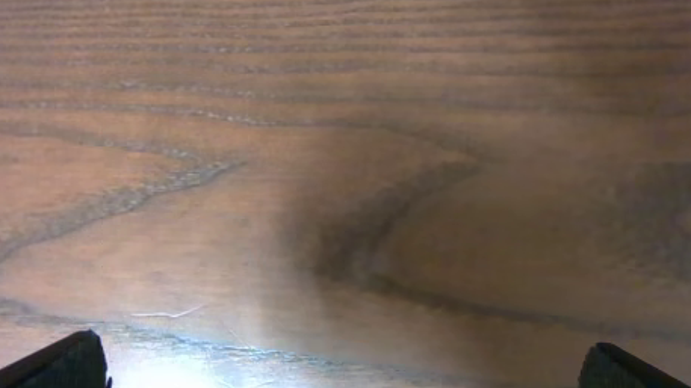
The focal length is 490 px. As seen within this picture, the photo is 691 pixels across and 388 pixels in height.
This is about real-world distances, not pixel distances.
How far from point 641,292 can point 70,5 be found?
0.755 ft

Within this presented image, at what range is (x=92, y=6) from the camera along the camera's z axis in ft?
0.622

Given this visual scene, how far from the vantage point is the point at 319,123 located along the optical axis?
17.3cm

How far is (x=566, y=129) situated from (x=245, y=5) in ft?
0.403

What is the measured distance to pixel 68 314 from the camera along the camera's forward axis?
0.170 m

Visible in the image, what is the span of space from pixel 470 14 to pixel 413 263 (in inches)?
3.55

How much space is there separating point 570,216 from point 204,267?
123mm

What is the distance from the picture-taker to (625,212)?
158mm

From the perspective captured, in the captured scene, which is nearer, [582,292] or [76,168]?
[582,292]

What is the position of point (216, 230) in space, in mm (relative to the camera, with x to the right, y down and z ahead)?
(-45, 13, 170)

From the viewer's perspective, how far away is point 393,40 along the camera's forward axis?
175 millimetres

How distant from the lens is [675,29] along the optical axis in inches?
6.56

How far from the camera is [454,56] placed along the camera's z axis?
172 mm

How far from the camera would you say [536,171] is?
0.535ft

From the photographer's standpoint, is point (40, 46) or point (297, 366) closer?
point (297, 366)

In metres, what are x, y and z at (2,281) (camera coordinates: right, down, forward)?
(-0.125, 0.032, 0.175)

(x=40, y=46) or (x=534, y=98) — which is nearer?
(x=534, y=98)

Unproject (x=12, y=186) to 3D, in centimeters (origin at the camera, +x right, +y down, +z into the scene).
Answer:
(-12.4, -0.3, 18.1)

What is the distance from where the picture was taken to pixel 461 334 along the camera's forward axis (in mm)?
157

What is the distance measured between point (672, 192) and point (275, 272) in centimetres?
13.2

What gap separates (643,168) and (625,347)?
58 millimetres
